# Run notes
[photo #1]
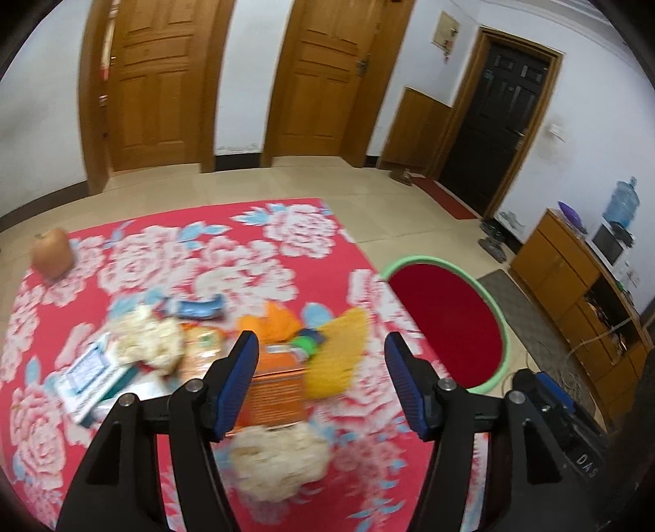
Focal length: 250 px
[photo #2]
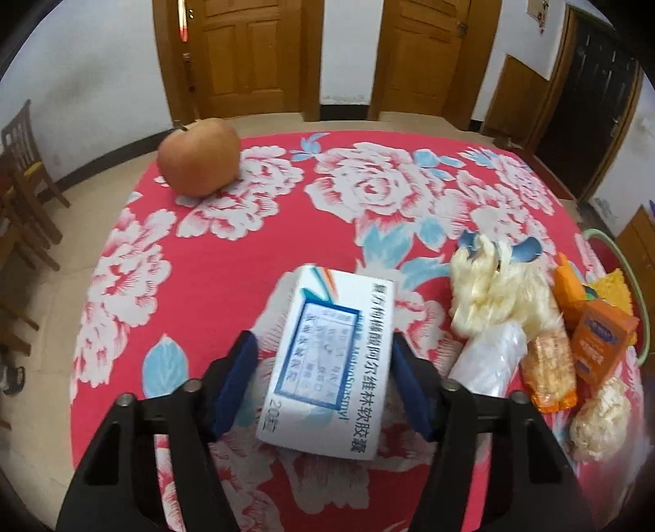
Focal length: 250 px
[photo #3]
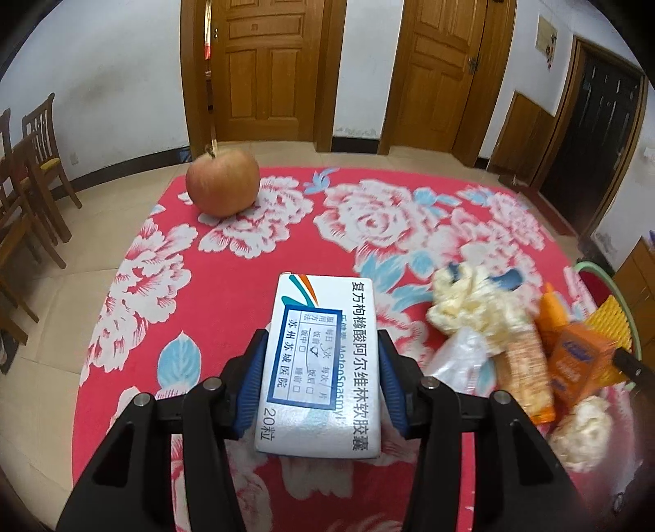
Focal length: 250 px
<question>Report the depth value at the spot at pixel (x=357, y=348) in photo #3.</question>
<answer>10.3 centimetres, roughly.</answer>
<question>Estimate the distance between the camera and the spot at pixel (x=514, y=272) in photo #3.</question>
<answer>Its depth is about 17.2 centimetres.</answer>
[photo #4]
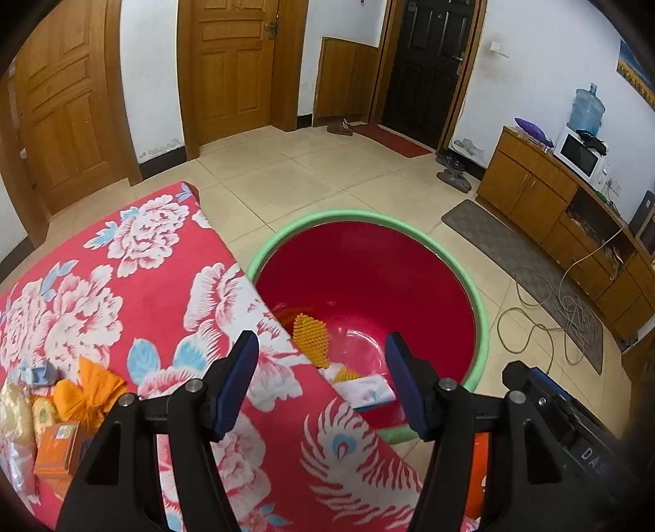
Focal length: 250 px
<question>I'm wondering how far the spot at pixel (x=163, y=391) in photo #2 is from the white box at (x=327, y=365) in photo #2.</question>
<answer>About 9.1 centimetres, straight-line.</answer>
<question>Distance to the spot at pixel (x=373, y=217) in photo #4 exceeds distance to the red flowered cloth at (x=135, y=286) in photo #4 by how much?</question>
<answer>Something like 9.9 centimetres.</answer>
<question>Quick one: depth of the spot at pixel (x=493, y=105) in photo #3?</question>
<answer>Estimated at 138.0 centimetres.</answer>
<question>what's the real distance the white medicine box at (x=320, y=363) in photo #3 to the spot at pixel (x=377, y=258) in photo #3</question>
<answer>Close to 12.5 centimetres.</answer>
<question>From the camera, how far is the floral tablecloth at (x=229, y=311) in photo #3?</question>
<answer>The camera is 16.0 centimetres from the floral tablecloth at (x=229, y=311) in photo #3.</answer>
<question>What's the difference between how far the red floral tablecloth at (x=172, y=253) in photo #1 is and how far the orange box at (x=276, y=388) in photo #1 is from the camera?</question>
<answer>About 13.2 centimetres.</answer>
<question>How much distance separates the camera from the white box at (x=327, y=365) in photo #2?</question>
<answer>Close to 9.9 centimetres.</answer>
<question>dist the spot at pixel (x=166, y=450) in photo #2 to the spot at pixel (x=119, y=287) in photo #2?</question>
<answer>approx 11.7 centimetres</answer>
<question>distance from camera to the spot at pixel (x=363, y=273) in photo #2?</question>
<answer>About 15.2 centimetres from the camera.</answer>
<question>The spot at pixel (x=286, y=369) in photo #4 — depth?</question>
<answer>The camera is 16.2 centimetres from the spot at pixel (x=286, y=369) in photo #4.</answer>
